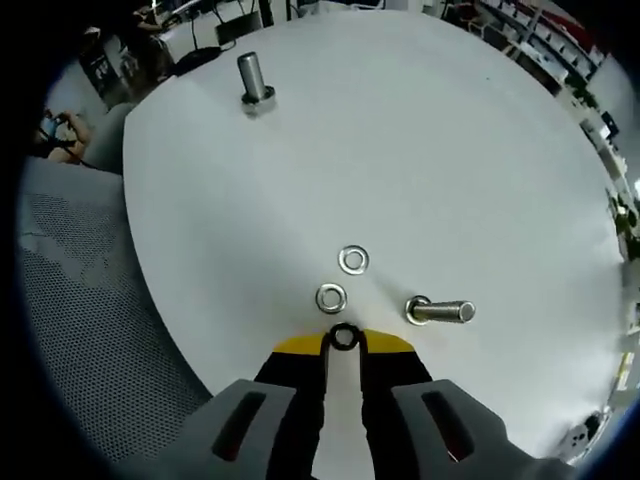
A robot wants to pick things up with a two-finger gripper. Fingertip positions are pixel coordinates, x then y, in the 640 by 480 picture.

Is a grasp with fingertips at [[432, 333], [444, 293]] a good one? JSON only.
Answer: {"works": true}

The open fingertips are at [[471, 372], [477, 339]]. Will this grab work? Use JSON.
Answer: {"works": false, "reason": "misses"}

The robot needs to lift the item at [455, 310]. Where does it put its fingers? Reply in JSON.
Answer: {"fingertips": [[435, 340], [440, 283]]}

